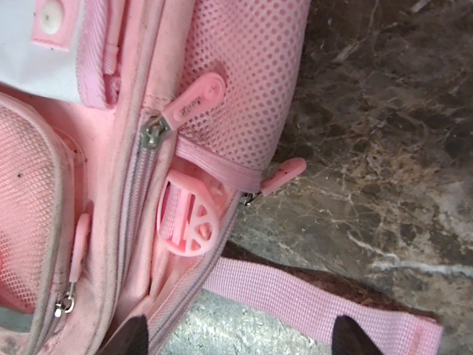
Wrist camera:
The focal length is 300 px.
(1) how far is the loose pink strap at (x=298, y=301) off the gripper centerline, left or right in centimeters?
Solution: right: 3.5cm
(2) How much reach is still needed along the approach axis to get level with the loose pink strap at (x=298, y=301) in centimeters?
Solution: 5.1cm
